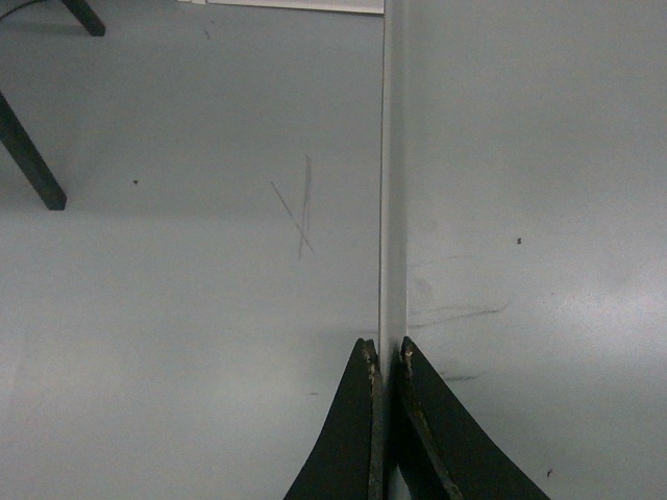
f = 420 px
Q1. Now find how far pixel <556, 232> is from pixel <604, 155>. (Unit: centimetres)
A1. about 3.2cm

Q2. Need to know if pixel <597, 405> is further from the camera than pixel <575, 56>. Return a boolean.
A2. false

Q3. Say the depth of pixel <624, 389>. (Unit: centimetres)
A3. about 10.8cm

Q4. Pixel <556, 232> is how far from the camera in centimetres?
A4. about 12.1cm

